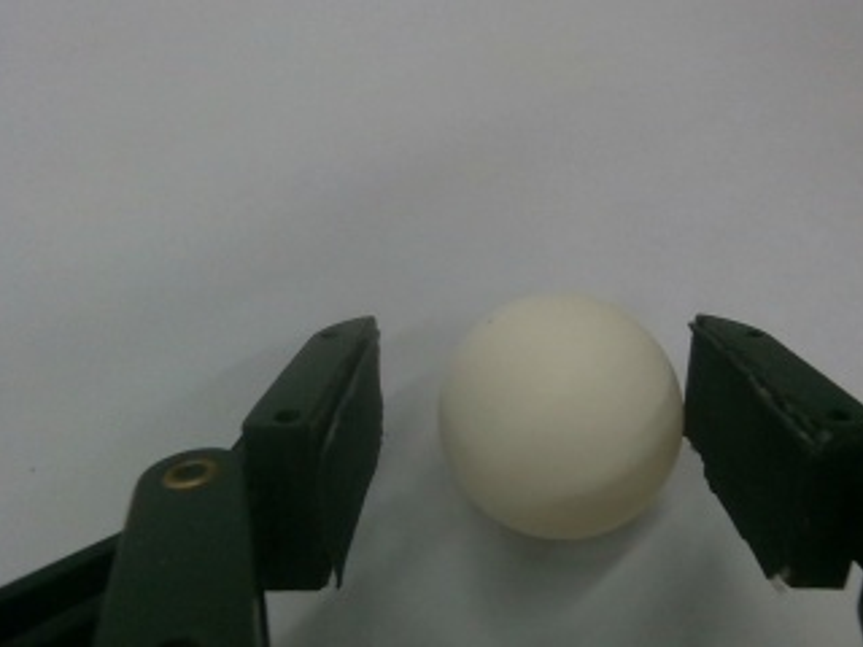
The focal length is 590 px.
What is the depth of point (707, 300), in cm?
14.2
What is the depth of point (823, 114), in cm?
18.9
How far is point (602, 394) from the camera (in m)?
0.08
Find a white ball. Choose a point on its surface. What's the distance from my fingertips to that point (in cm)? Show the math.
Where the fingertips would meet: at (527, 362), depth ≈ 11.4 cm
White ball: at (562, 403), depth ≈ 8.3 cm
Forward = object depth - fingertip depth = 8.3 - 11.4 = -3.1 cm
Right of the fingertips ≈ 0.2 cm
Down from the fingertips ≈ 0.4 cm
Distance = √(forward² + right² + down²) = √((-3.1)² + 0.2² + 0.4²) = 3.1 cm
